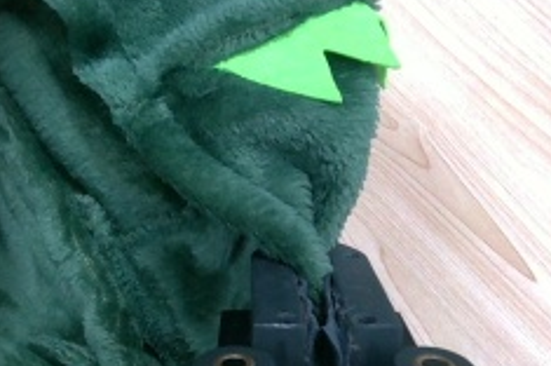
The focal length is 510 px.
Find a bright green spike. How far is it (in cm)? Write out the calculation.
Pixel: (284, 64)
Opposite edges: (294, 32), (327, 99)
Size in the image = sqrt((327 - 294)^2 + (99 - 32)^2) = 75 px
True size: about 1.3 cm
Depth = focal length * true size / size in the image = 510 * 1.3 / 75 = 8.8 cm
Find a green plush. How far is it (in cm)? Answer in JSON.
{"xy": [78, 172], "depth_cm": 11.0}
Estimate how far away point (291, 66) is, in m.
0.089
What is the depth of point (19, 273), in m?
0.112
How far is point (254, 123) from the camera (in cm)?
9.0
